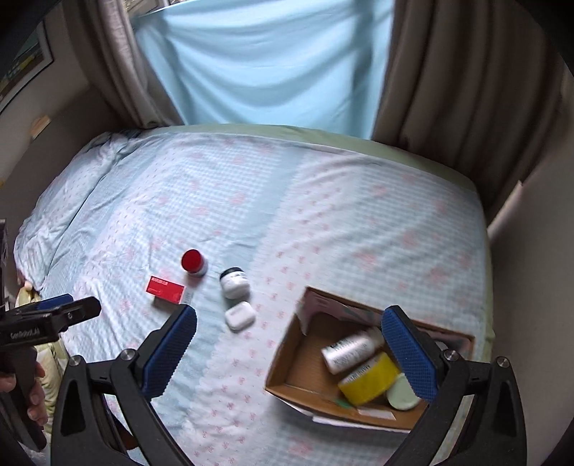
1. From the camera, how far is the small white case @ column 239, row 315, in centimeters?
Roughly 38.8 centimeters.
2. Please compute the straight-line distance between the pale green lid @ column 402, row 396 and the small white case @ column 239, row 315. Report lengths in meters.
Roughly 0.321 meters.
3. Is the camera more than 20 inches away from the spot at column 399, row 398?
No.
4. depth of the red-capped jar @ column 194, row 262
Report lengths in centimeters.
Roughly 43.2 centimeters.
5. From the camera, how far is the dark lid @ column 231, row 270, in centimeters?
Roughly 40.3 centimeters.
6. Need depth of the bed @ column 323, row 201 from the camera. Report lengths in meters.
Roughly 0.508 meters.
